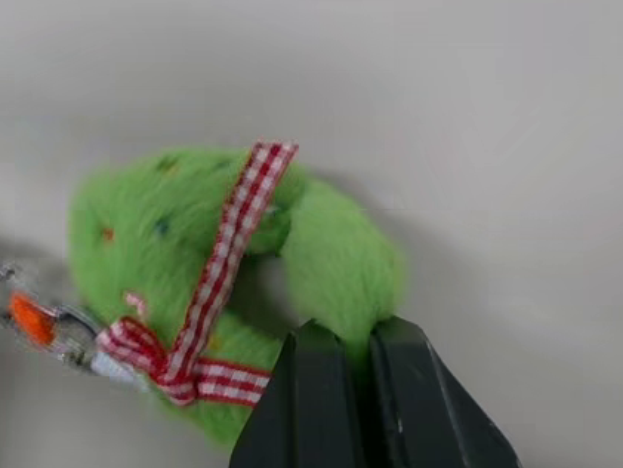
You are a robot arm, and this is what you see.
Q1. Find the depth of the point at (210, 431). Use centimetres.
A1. 9.6cm

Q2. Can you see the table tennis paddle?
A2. no

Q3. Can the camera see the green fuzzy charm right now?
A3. yes

